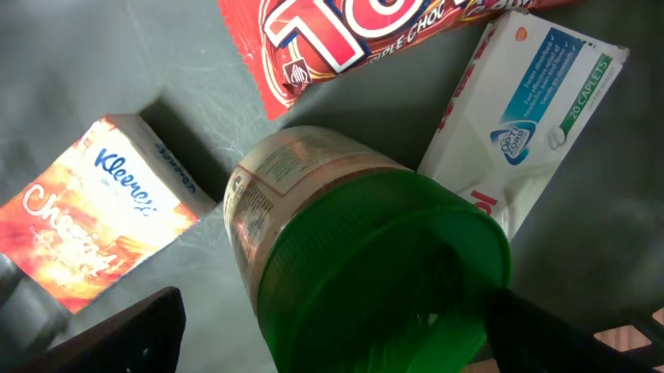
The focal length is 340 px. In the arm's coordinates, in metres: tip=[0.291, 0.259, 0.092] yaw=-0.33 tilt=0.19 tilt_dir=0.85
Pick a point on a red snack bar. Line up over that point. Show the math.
Red snack bar: at (305, 39)
Where the gripper would land: (331, 305)
Offset right in the image: about -0.007 m
Offset up in the image: about 0.076 m
Image right, in the arm's axes = (cos(yaw), sin(yaw)) = (cos(-0.33), sin(-0.33)) = (0.946, -0.324)
Image up, in the arm's axes = (-sin(yaw), cos(yaw)) = (0.324, 0.946)
Move = offset right * image right + offset up * image up = -0.007 * (0.946, -0.324) + 0.076 * (0.324, 0.946) = (0.018, 0.074) m
Target = tip + move = (0.291, 0.259) + (0.018, 0.074) = (0.309, 0.333) m
Length of the move = sqrt(0.018^2 + 0.074^2) = 0.076 m
Lined up already (within 0.02 m)? 0.076 >= 0.02, so no
